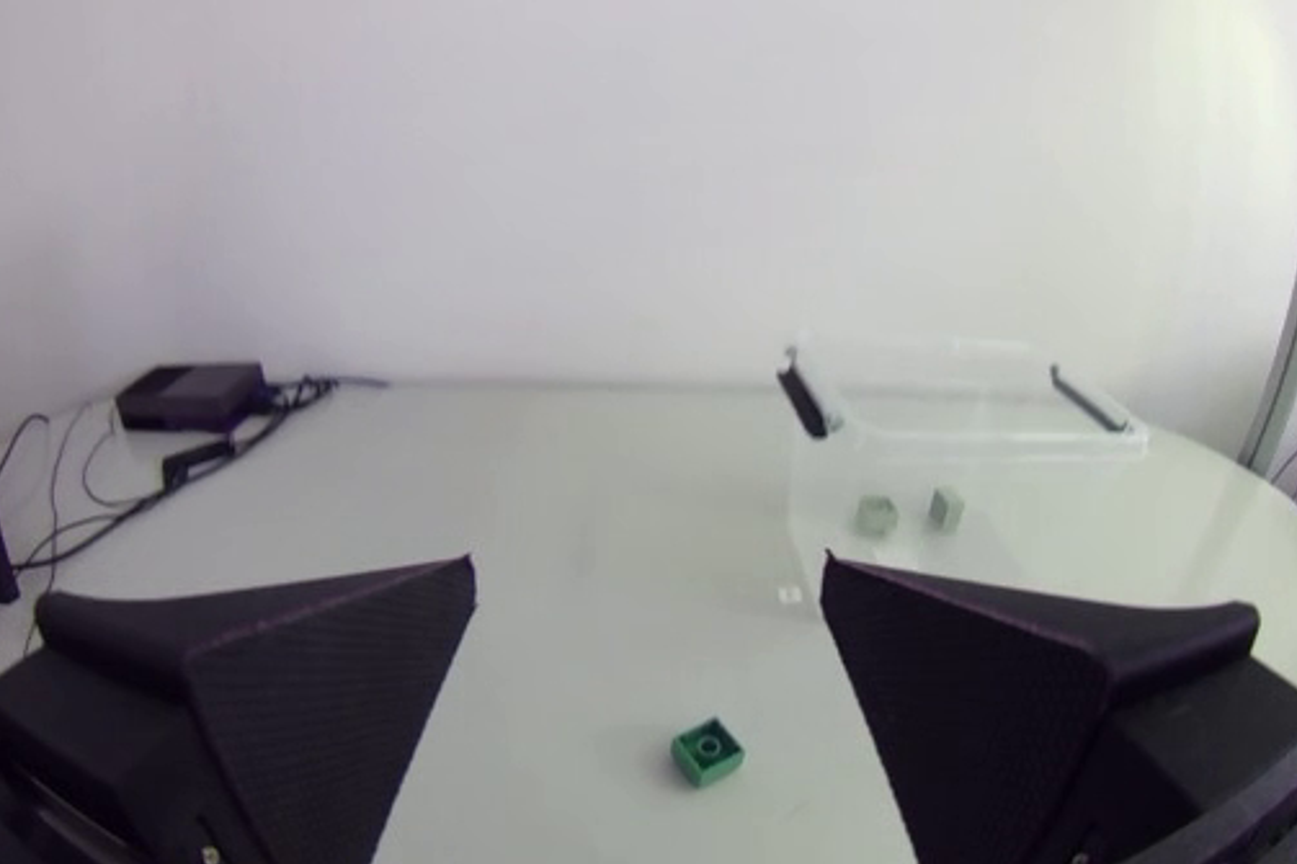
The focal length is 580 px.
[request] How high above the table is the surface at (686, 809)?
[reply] about 0.0 cm
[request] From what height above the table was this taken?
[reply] about 32.9 cm
